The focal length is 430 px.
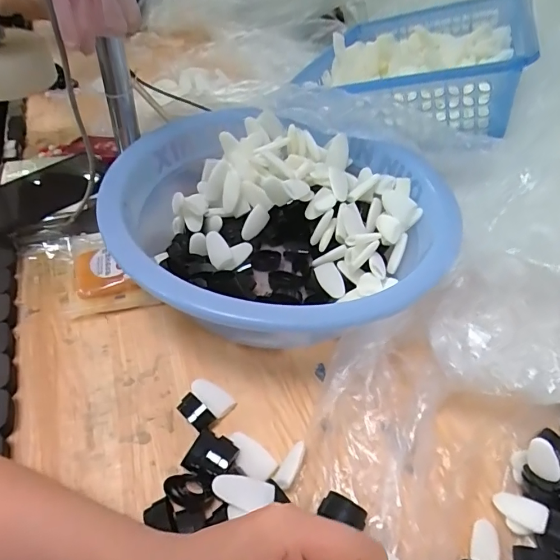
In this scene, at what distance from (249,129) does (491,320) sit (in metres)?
0.357

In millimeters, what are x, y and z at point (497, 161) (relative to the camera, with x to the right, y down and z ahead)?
(237, -128, 471)

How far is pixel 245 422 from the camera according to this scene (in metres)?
0.376

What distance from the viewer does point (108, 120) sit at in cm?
84.1

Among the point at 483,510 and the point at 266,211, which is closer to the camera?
the point at 483,510

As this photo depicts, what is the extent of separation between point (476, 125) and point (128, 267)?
42.8cm

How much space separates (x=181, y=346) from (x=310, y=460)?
16.1 centimetres

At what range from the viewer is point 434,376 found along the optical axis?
37.9cm

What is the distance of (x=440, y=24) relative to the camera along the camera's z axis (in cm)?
81.7

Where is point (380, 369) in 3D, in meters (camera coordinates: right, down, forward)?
(0.089, 0.079, 0.383)

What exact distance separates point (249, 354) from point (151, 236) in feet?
0.688

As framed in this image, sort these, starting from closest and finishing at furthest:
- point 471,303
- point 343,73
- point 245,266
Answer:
point 471,303
point 245,266
point 343,73

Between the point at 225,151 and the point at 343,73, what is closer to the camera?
the point at 225,151

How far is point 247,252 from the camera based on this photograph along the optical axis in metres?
0.487

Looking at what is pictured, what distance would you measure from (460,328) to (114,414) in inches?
12.10

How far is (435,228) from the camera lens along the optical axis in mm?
425

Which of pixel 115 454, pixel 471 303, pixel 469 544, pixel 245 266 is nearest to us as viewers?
pixel 469 544

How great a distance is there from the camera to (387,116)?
1.785ft

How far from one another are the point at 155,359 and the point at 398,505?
0.242 meters

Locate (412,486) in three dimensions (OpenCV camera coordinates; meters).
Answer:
(0.100, 0.155, 0.326)

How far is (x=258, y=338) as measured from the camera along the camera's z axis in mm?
397

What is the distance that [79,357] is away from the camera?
0.406 meters

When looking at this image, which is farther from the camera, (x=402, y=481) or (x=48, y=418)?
(x=48, y=418)
